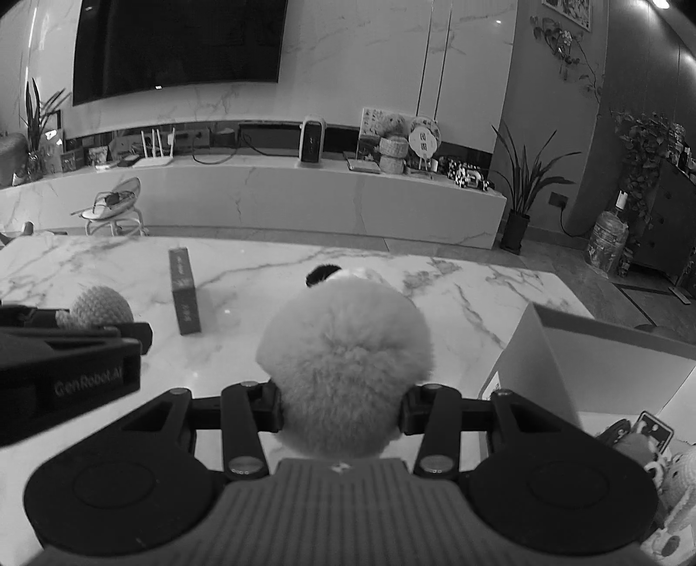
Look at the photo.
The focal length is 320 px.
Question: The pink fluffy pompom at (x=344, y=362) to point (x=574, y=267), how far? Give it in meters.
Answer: Roughly 2.179 m in a straight line.

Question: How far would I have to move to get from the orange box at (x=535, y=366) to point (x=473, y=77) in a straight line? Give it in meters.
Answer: My estimate is 1.770 m.

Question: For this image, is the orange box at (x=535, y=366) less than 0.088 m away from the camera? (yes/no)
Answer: No

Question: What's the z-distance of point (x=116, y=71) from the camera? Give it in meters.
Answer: Point (x=116, y=71) sits about 1.076 m away.

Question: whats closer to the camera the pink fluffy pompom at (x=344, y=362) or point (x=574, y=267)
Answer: It looks like the pink fluffy pompom at (x=344, y=362) is nearer.

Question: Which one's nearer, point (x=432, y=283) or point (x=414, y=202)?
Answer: Point (x=432, y=283) is in front.

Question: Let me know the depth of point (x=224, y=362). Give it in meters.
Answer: 0.289 m.

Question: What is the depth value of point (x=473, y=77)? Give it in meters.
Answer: It's roughly 1.355 m from the lens.

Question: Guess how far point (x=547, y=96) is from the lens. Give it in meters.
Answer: Roughly 1.401 m.

